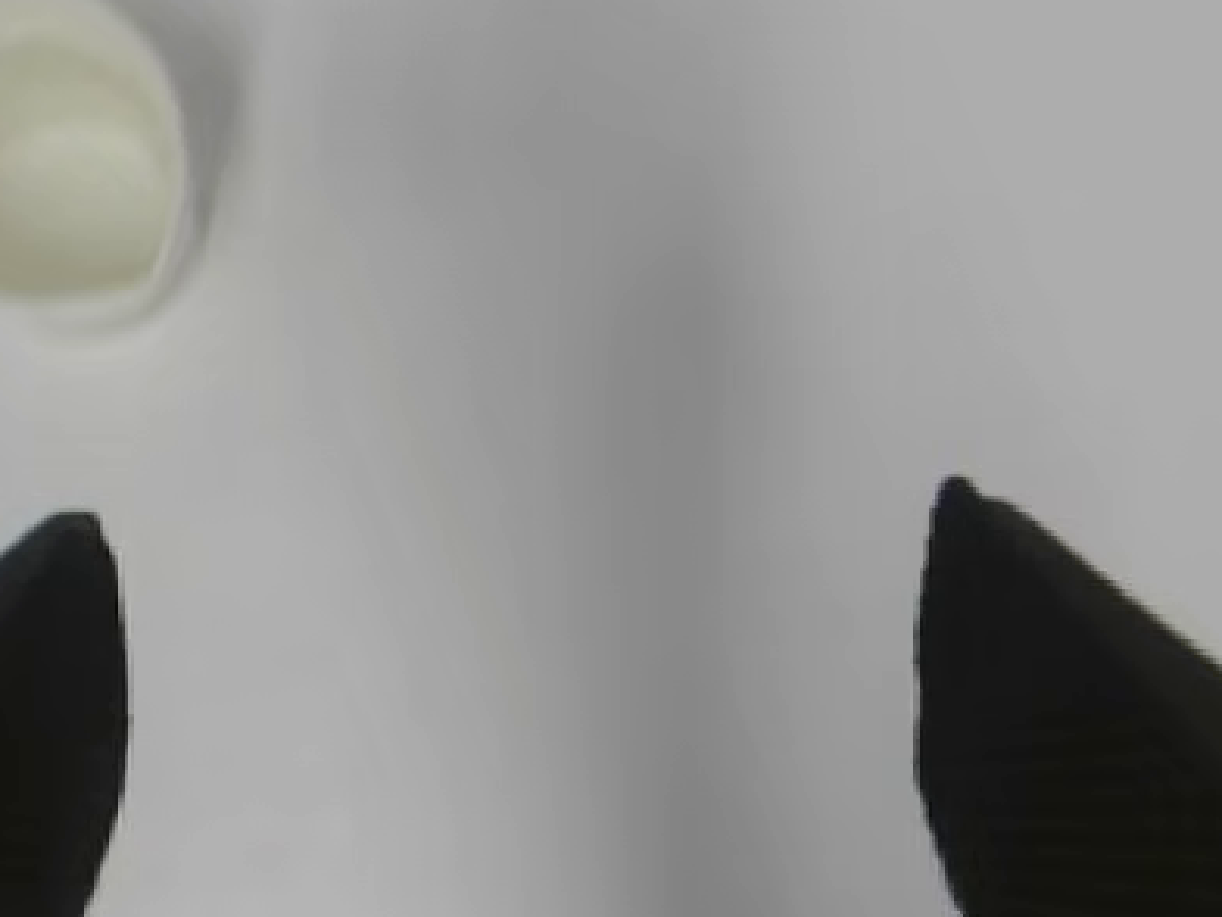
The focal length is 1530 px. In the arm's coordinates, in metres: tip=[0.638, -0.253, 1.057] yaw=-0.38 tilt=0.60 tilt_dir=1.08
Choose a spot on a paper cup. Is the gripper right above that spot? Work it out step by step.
Paper cup: pixel (10, 113)
Going straight down, the gripper lands at: (429, 568)
Error right in the image ≈ -0.107 m
Error up in the image ≈ 0.117 m
Image right, in the arm's axes = (cos(yaw), sin(yaw)) = (cos(-0.38), sin(-0.38)) = (0.929, -0.371)
Image up, in the arm's axes = (-sin(yaw), cos(yaw)) = (0.371, 0.929)
Move = error right · image right + error up · image up = -0.107 · (0.929, -0.371) + 0.117 · (0.371, 0.929) = (-0.056, 0.148) m
New position = tip + move = (0.638, -0.253) + (-0.056, 0.148) = (0.582, -0.105) m
Distance to move = √((-0.056)² + 0.148²) = 0.158 m
Lined up (within 0.02 m)? 0.158 ≥ 0.02, so no
